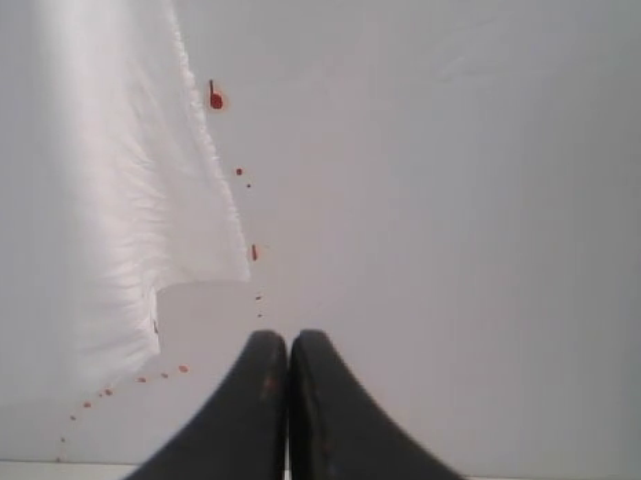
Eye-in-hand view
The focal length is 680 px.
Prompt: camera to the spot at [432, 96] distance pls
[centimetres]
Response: 52.3

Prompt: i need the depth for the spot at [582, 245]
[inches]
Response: 22.7

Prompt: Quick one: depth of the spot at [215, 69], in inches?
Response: 20.3

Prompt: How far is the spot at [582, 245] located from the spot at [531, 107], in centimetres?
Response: 12.9

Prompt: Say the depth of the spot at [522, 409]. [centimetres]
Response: 66.2

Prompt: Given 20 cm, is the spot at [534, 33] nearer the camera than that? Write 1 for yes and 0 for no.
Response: 0

